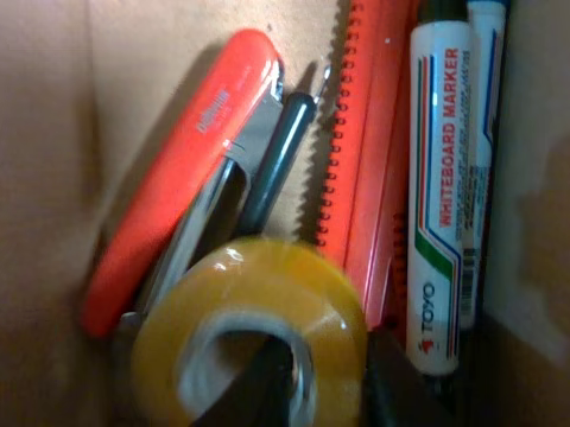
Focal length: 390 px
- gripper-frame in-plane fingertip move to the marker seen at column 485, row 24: Right 5 centimeters / up 7 centimeters
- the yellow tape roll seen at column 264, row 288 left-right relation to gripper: Left
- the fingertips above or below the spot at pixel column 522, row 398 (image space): Above
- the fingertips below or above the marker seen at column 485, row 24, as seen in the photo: Below
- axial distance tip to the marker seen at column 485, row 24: 5 centimeters
